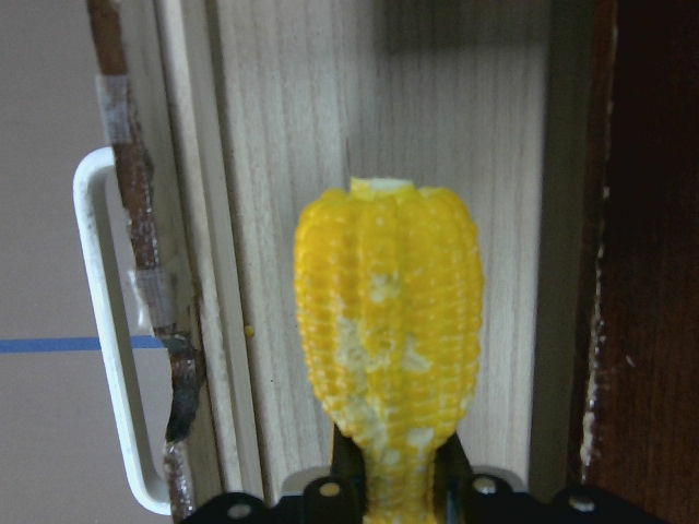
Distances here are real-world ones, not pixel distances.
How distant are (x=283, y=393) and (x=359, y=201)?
15.9 centimetres

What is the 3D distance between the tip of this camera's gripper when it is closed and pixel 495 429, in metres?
0.128

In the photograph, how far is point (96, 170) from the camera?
197 mm

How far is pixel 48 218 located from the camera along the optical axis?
1.123 ft

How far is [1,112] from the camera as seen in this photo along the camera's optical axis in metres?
0.325

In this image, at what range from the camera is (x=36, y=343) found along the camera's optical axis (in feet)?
1.186

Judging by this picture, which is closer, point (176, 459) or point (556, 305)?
point (176, 459)

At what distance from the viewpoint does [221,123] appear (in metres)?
0.222

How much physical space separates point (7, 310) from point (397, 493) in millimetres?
338

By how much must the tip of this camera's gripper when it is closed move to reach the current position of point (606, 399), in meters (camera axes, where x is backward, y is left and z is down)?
(-0.004, -0.070, -0.014)

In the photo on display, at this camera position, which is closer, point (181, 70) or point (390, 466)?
point (390, 466)

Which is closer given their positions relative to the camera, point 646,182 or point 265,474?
point 646,182

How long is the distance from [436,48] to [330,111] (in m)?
0.053

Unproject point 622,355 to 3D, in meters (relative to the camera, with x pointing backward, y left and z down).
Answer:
(-0.161, -0.086, 0.029)

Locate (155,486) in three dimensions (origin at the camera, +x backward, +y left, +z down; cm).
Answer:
(-24.2, 9.4, 10.6)

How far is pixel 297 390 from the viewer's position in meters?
0.256

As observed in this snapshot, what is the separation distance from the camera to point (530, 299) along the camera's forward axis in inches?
9.82

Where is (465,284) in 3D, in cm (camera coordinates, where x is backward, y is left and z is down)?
(-12.4, -2.8, 0.5)

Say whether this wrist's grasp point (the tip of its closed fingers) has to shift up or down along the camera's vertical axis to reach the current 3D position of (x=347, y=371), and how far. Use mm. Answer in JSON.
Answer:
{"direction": "up", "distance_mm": 31}

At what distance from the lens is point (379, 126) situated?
0.227 meters

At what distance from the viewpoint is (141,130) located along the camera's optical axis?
15.8 cm

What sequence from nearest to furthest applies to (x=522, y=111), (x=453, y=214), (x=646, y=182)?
(x=453, y=214) → (x=646, y=182) → (x=522, y=111)

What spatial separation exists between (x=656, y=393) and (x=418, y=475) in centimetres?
9.0

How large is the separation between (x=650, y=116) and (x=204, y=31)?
16.5cm

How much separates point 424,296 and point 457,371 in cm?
2.3

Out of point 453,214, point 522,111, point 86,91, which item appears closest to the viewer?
point 453,214

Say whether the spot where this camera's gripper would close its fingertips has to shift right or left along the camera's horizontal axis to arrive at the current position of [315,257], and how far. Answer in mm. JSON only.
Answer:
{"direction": "left", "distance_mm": 21}
